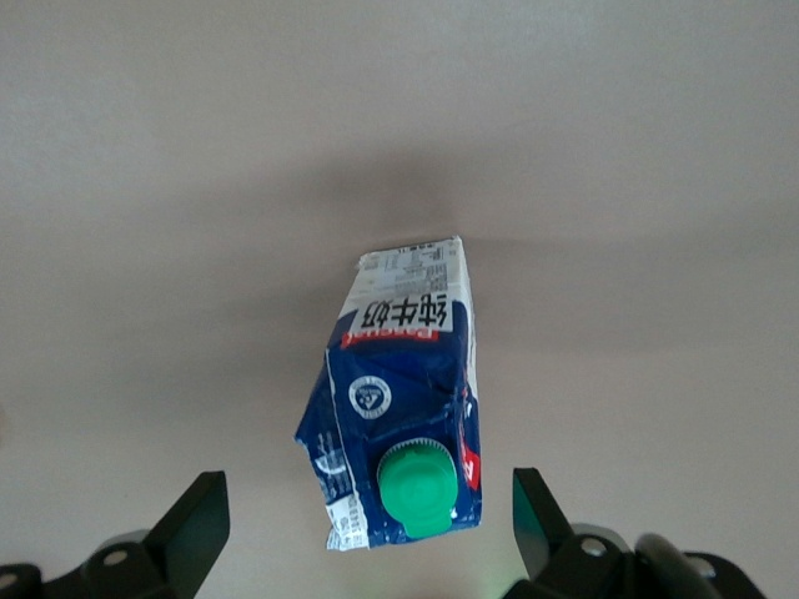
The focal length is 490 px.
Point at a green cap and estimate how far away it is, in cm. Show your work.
Position in the image: (417, 477)
Endpoints: (409, 442), (429, 536)
Apparent size = sqrt((429 - 409)**2 + (536 - 442)**2) = 96 px
Actual size ~ 4.0 cm
Depth = focal length * actual size / apparent size = 490 * 4.0 / 96 = 20.4 cm
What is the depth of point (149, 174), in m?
0.351
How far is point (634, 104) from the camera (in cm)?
30.7
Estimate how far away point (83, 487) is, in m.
0.487
